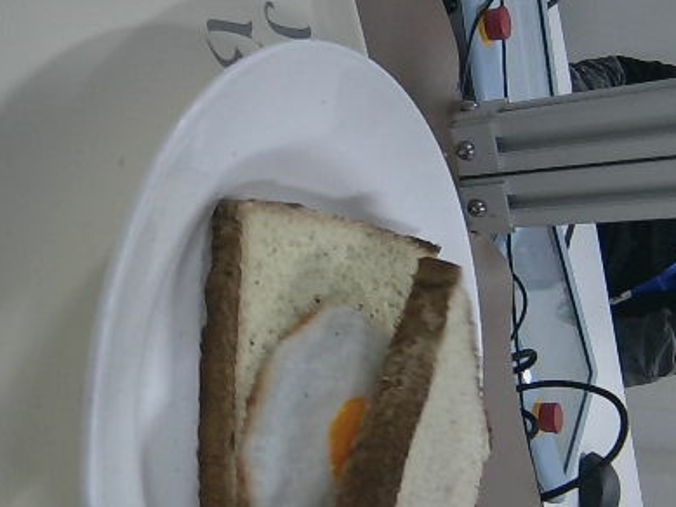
Please report the distance between the lens and the surface at column 391, row 209. Report lengths in centimeters. A rough figure will do. Number only.
=> 32
Find the distance between the surface at column 228, row 412 and the camera. Report lengths in centimeters. A rough figure will do. Number only.
=> 23
Find the depth of the surface at column 66, row 99. Report lengths in centimeters. A rough figure will do. Number only.
=> 20
I need the actual distance from the surface at column 73, row 335 to the surface at column 391, row 56, not the on-screen one. Report lengths in centimeters. A rough figure will do. Number only.
=> 23
Work out whether the surface at column 16, row 39 or the surface at column 391, row 56 is the more distant one.
=> surface at column 391, row 56
